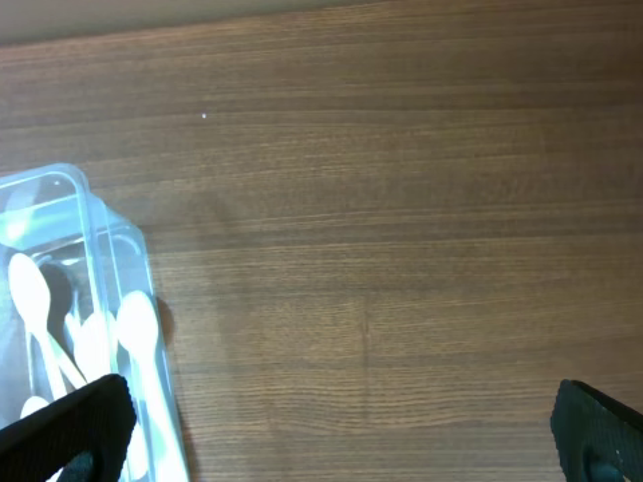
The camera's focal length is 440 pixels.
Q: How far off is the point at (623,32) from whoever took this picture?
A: I'd say 390 mm.
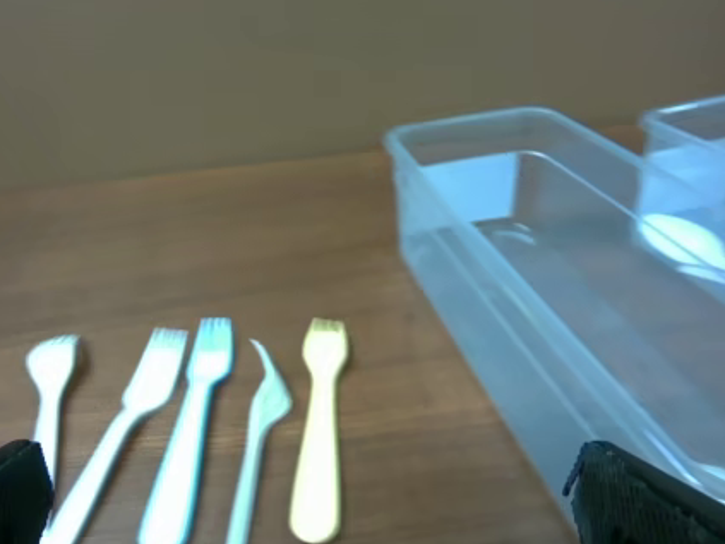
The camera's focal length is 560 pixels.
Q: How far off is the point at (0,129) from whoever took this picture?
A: I'd say 539 mm.
